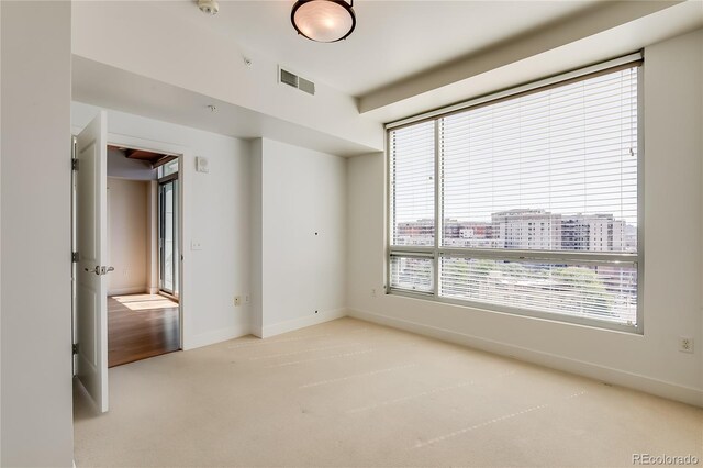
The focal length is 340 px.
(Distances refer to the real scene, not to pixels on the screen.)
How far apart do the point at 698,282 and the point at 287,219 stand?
384 centimetres

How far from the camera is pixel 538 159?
3328 mm

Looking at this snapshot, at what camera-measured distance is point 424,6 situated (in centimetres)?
248

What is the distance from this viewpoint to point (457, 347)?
3.66m

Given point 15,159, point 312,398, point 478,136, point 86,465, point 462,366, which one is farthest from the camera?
point 478,136

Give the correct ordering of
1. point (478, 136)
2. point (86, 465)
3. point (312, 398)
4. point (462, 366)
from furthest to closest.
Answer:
point (478, 136)
point (462, 366)
point (312, 398)
point (86, 465)

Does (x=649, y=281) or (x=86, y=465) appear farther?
(x=649, y=281)

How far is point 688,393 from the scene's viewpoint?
2.49 m

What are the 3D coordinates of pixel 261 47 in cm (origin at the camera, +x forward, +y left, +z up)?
(302, 81, 168)

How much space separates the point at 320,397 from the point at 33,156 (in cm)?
225

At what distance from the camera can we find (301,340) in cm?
389

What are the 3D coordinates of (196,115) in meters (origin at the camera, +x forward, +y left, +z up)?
(3.24, 1.50, 1.14)

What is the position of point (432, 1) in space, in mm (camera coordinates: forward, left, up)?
(2438, -587, 1689)

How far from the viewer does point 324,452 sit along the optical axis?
1912 mm

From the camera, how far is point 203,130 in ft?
12.1

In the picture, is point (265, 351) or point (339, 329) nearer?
point (265, 351)

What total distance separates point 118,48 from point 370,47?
195 centimetres

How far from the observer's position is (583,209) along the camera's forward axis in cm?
304

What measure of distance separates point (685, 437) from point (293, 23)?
3684 millimetres

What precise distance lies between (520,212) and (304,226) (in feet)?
8.44

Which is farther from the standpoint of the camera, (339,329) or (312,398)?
(339,329)

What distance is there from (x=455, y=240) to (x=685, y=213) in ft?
6.43

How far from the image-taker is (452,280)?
402 cm
